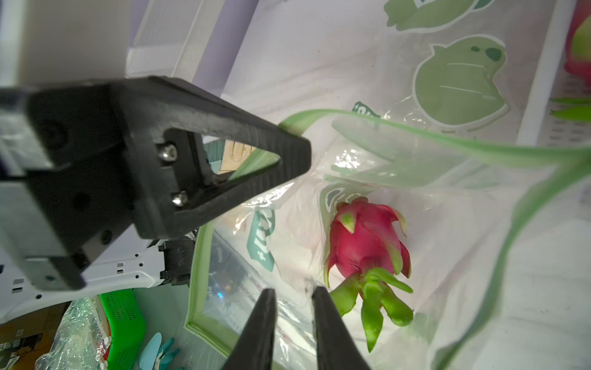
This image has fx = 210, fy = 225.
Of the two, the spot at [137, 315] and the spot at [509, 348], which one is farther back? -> the spot at [137, 315]
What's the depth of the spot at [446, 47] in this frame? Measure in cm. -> about 26.0 cm
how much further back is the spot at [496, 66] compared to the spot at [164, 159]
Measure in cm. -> about 15.1 cm
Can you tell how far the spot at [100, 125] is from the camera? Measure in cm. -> about 7.2 cm
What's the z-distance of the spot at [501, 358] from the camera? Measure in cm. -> about 25.5 cm
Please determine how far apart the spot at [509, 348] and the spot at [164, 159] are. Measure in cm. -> about 41.2 cm
